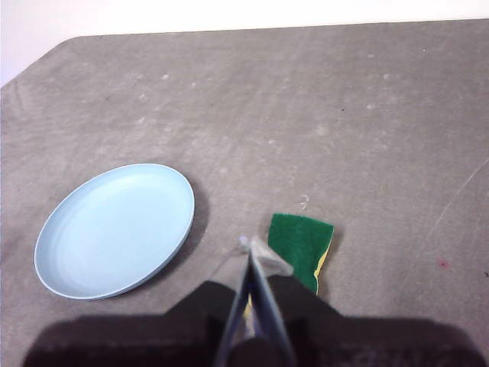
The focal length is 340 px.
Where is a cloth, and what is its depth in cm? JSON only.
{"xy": [301, 241], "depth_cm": 35.0}
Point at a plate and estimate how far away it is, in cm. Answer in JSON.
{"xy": [116, 228], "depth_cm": 44.7}
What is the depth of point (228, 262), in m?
0.107
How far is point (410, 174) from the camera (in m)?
0.424
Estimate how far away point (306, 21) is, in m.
0.745
